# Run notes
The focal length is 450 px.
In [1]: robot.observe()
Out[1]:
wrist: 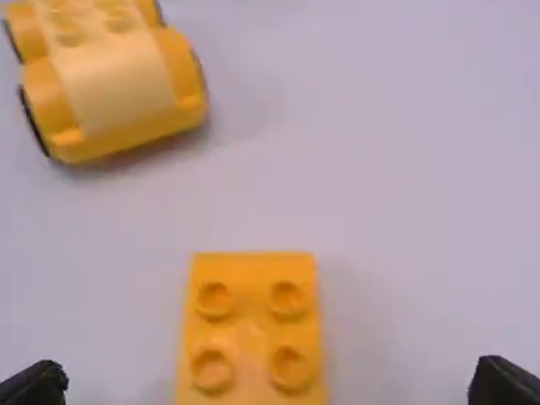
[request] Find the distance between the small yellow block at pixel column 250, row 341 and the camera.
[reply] 9.4 centimetres from the camera.
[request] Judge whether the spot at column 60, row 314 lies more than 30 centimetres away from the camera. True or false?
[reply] false
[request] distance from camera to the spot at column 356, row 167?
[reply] It's 16.4 centimetres away.
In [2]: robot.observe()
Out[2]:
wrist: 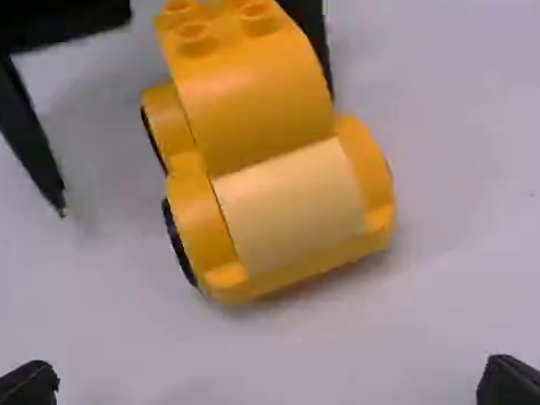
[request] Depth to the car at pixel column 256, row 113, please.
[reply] 10.4 centimetres, roughly.
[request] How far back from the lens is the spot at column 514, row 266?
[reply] Somewhere near 12.1 centimetres.
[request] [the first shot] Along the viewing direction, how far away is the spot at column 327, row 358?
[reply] 11.8 centimetres from the camera.
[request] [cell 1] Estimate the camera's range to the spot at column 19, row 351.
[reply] Its depth is about 12.1 centimetres.
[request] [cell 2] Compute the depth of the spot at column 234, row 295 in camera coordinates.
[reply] 11.0 centimetres, roughly.
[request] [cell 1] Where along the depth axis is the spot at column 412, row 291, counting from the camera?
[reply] The camera is 13.1 centimetres from the spot at column 412, row 291.
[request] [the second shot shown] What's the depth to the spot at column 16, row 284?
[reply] 14.8 centimetres.
